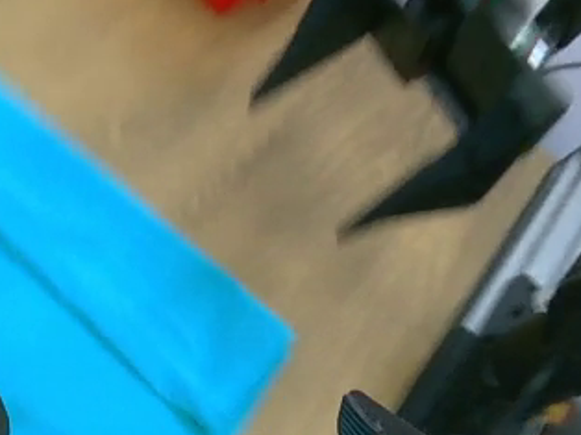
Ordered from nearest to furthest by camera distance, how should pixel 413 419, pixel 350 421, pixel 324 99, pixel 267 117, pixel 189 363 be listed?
pixel 350 421 < pixel 189 363 < pixel 413 419 < pixel 267 117 < pixel 324 99

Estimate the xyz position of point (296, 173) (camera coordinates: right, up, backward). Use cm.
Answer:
(0.4, 3.1, -53.4)

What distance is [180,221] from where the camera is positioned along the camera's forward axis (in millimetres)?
456

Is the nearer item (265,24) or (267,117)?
(267,117)

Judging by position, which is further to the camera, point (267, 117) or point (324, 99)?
point (324, 99)

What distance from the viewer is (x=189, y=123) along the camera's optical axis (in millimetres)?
501

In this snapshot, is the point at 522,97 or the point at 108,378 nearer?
the point at 522,97

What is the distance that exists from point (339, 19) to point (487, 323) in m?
0.268

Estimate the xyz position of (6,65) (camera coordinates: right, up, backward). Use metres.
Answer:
(-0.174, 0.093, -0.442)

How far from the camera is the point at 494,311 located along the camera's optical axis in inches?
22.17

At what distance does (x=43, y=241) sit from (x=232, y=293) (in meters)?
0.120

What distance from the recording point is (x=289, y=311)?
469mm

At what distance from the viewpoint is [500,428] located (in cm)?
50.3

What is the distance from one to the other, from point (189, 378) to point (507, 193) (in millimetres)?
375

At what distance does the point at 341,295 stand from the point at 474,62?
19.0 centimetres

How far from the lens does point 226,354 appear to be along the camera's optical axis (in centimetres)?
42.3

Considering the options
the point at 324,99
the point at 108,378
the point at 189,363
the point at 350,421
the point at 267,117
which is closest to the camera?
the point at 350,421

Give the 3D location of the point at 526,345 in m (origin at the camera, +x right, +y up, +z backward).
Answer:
(0.156, -0.086, -0.496)

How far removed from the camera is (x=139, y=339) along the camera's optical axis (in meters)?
0.396

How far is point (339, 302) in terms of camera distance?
49.6 cm

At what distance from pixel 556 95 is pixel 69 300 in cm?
25.5

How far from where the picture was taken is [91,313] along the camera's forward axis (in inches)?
15.27

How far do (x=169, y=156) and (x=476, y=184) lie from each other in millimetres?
199
